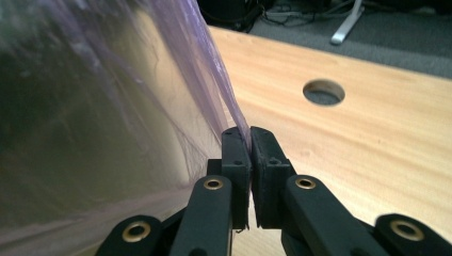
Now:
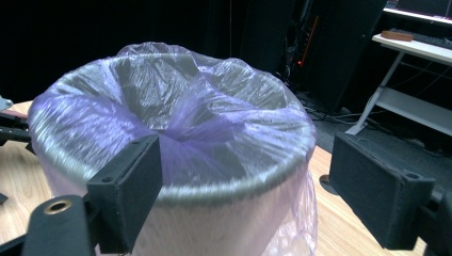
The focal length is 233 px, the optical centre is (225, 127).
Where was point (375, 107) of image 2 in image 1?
out of view
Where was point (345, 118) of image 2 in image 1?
[338, 11]
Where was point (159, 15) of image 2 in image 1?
out of view
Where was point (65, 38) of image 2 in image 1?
out of view
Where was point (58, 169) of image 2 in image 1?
moved
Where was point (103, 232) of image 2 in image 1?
on the gripper
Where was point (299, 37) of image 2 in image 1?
out of view
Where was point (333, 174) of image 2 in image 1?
on the gripper
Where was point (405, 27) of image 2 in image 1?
out of view
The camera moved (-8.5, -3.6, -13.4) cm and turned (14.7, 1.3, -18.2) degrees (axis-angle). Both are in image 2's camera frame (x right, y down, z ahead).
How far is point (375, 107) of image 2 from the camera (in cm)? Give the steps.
Same point in image 1: out of view, so can't triangulate
Estimated depth ≈ 188.1 cm
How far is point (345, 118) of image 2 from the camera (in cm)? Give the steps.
Same point in image 1: (338, 11)
Lens distortion: small
With the camera's turn undone = (338, 11) rotated by (-14.7, -1.3, 18.2) degrees = (343, 114)
Disparity in y = 114 - 118 = -4 px, too small to triangulate
Estimated depth ≈ 198.4 cm
